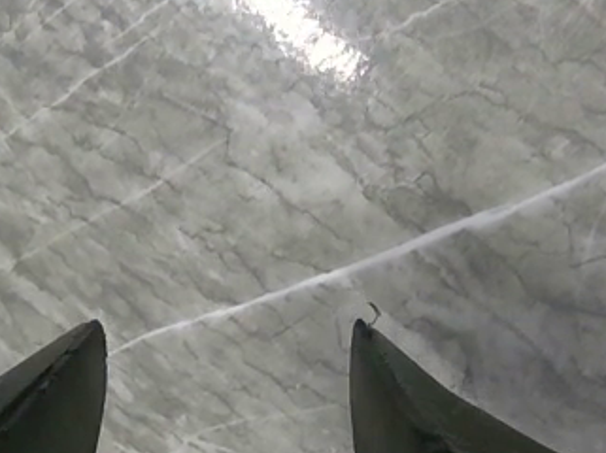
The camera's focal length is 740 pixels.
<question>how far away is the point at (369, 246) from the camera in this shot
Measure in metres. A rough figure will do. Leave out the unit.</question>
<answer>0.18</answer>
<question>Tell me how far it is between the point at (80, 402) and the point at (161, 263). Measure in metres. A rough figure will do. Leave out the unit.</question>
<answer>0.09</answer>
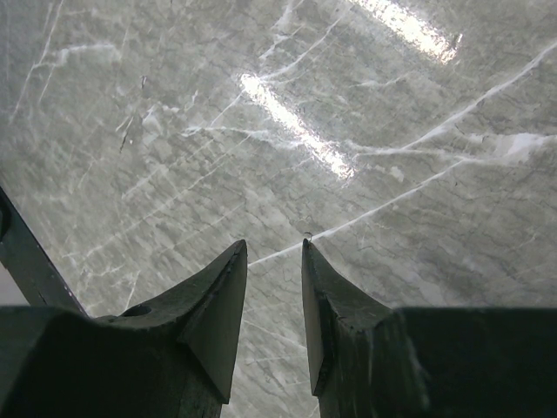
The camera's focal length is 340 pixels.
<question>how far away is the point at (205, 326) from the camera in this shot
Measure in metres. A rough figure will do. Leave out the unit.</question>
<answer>0.08</answer>
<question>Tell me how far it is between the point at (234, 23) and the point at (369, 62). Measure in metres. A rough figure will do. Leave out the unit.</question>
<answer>0.10</answer>
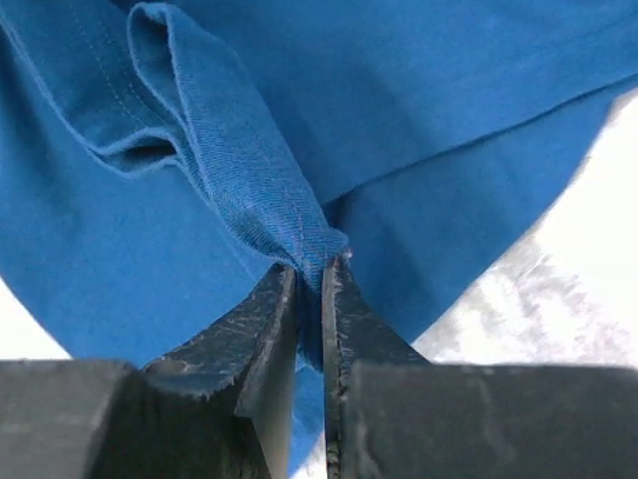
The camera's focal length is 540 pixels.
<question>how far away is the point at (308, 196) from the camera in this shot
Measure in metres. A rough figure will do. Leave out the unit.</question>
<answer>0.15</answer>
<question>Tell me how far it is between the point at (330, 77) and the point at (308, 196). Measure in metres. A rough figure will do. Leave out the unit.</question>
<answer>0.09</answer>
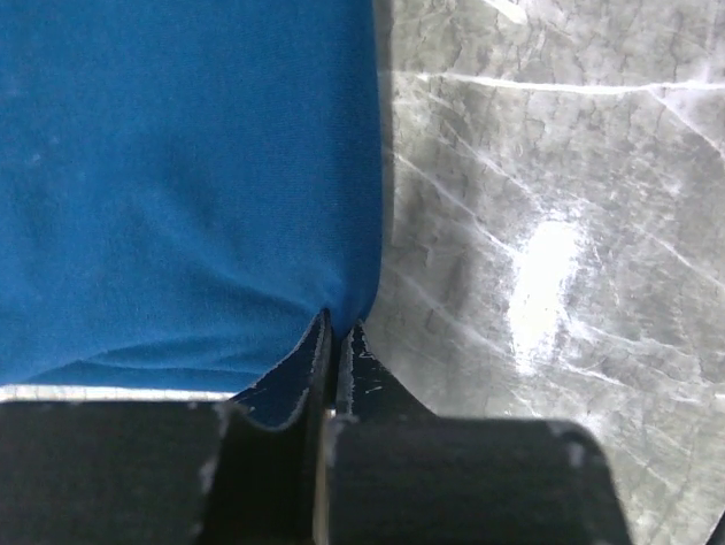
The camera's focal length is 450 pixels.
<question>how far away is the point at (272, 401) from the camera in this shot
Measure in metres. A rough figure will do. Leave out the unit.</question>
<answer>0.08</answer>
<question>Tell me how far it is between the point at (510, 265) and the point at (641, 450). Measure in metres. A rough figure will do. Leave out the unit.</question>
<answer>0.08</answer>
